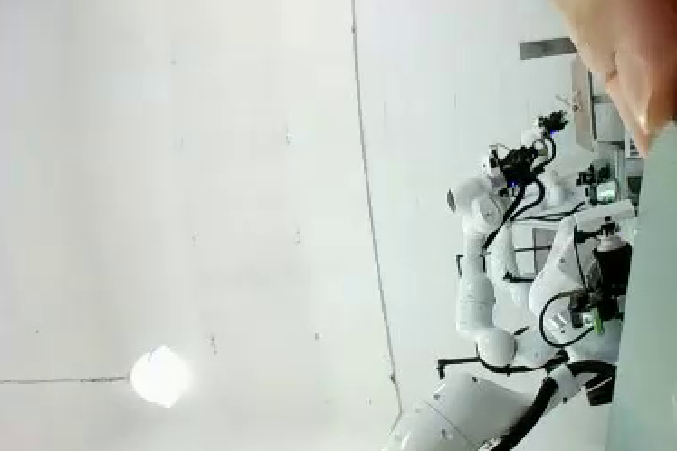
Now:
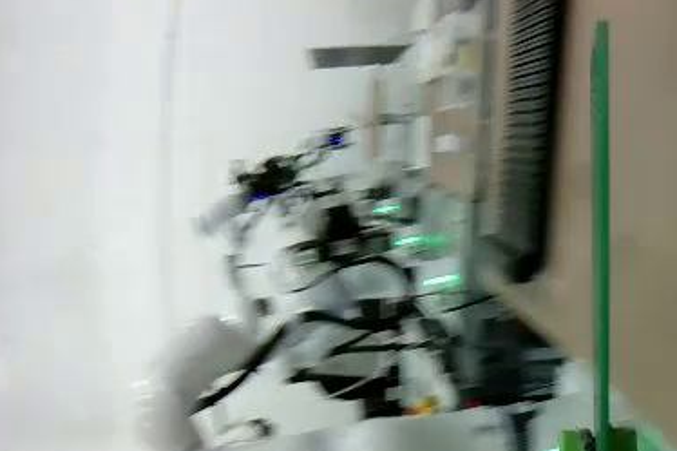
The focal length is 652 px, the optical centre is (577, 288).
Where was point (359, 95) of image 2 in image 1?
[565, 80]
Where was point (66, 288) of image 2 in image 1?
[271, 285]
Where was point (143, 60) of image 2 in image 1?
[332, 57]
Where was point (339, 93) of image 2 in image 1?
[546, 80]
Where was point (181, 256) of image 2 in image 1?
[391, 247]
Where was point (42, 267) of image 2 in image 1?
[244, 266]
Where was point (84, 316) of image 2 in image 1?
[291, 310]
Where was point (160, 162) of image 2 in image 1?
[360, 155]
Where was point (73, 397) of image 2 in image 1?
[282, 389]
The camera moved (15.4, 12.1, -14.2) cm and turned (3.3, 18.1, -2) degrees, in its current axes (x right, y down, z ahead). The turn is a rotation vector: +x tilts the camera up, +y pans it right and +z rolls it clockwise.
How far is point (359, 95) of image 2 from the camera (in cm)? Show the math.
Same point in image 1: (565, 80)
Lens distortion: too large to triangulate
Depth ≈ 498.7 cm
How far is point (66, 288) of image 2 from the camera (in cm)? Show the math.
Same point in image 1: (271, 285)
Lens distortion: too large to triangulate
Depth ≈ 424.0 cm
